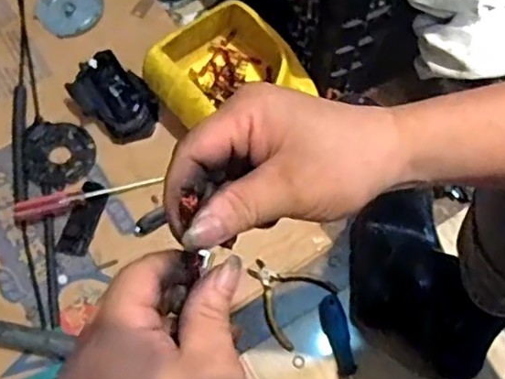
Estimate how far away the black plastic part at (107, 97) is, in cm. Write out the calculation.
Endpoints: (79, 68), (152, 134)
Actual span ≈ 13.6 cm
Apparent span = √((152 - 79)² + (134 - 68)²) = 98 px
Focal length ≈ 610 px
Distance from the camera = focal length × actual span / apparent span = 610 × 13.6 / 98 = 84.7 cm
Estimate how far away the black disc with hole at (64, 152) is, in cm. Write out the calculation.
Endpoints: (22, 153), (97, 153)
Actual span ≈ 10.0 cm
Apparent span = 97 - 22 = 75 px
Distance from the camera = focal length × actual span / apparent span = 610 × 10.0 / 75 = 81.3 cm
